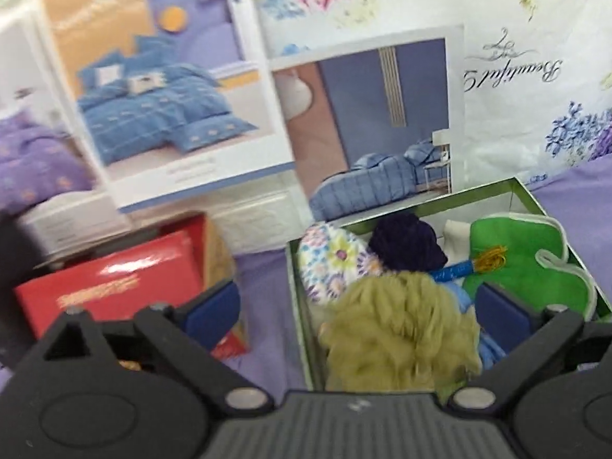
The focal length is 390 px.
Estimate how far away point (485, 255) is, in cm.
37.3
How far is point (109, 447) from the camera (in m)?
0.040
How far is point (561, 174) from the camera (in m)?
0.497
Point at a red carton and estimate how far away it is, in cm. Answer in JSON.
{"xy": [115, 297], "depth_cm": 30.4}
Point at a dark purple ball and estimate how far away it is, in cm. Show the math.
Location: (406, 246)
Opposite edges: (377, 258), (434, 231)
Apparent span = sqrt((434 - 377)^2 + (258 - 231)^2) = 63 px
True span ≈ 6.5 cm
Distance = focal length * true span / apparent span = 390 * 6.5 / 63 = 40.2 cm
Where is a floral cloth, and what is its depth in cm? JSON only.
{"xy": [332, 260], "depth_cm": 38.3}
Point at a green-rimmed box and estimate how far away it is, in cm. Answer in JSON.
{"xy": [525, 192], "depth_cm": 41.7}
